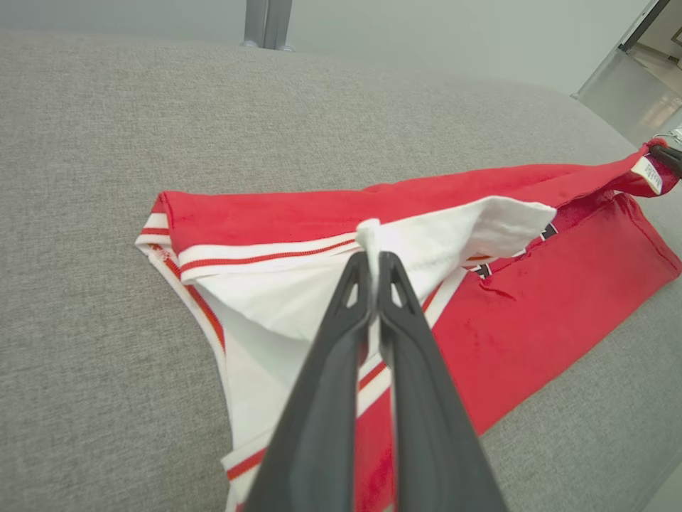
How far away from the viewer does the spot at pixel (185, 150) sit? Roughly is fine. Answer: 9 in
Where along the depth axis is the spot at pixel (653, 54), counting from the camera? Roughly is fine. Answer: 131 in
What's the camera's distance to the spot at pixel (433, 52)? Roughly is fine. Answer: 30 in
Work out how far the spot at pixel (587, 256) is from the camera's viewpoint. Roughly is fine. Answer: 11 in
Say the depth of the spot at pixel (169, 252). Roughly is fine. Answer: 7 in
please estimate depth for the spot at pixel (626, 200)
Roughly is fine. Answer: 13 in
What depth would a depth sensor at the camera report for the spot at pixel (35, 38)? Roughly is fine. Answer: 10 in
